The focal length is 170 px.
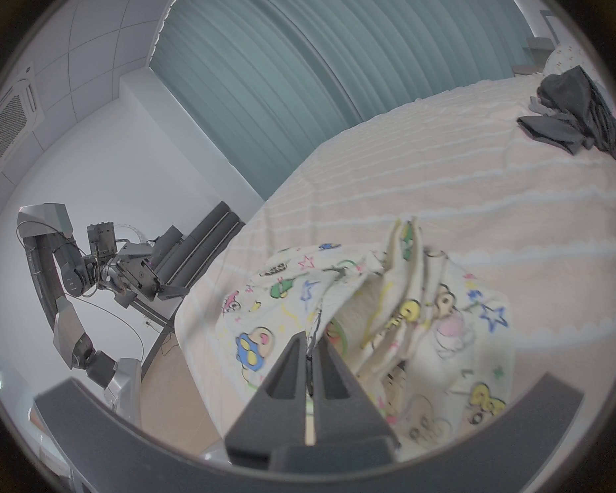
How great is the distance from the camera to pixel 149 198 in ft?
4.759

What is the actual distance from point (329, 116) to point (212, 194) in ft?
5.246

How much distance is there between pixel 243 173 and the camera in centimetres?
211.8

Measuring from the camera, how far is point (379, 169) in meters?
0.366

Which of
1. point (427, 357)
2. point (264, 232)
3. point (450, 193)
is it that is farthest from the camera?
point (264, 232)

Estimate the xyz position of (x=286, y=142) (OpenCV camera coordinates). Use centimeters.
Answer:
(-22.4, -107.2, 159.5)

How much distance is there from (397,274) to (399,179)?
256 millimetres

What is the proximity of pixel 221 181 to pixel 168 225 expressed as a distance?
852mm

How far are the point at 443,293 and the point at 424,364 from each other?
2.18 inches

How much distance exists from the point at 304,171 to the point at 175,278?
5.463 ft

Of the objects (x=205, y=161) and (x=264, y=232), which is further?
(x=205, y=161)

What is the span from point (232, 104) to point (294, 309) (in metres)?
2.124

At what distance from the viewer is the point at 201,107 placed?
145.4 cm

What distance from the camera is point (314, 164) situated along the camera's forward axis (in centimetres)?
81.3

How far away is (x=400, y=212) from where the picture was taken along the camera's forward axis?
9.13 inches

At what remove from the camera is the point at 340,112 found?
3.860 ft

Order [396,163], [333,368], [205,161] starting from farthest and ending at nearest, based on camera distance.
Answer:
[205,161], [396,163], [333,368]

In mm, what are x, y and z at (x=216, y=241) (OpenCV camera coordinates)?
(-1060, -57, 1828)

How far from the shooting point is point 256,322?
145 millimetres

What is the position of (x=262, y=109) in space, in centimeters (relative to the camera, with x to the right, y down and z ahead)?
(-43.7, -133.6, 136.1)

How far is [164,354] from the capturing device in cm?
132.7

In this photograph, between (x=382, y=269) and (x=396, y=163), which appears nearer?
(x=382, y=269)

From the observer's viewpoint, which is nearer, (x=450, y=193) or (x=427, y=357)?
(x=427, y=357)
